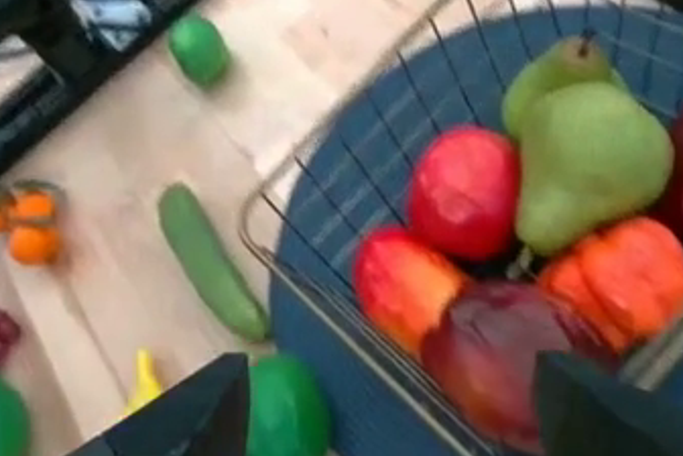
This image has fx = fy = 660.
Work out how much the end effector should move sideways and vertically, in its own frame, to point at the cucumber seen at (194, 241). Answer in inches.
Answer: The in-plane displacement from the gripper axis to the cucumber seen at (194, 241) amounts to 4.4 inches to the left and 4.1 inches down.
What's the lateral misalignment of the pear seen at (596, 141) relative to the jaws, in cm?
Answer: 12.8 centimeters to the right to line up with the pear seen at (596, 141).
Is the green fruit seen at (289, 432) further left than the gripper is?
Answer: yes
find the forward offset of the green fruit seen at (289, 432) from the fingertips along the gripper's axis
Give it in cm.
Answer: Still 23.1 centimeters.
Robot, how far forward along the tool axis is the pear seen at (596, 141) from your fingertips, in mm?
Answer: Approx. 241 millimeters.
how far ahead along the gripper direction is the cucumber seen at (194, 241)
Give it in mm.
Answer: 377 millimeters in the pointing direction.
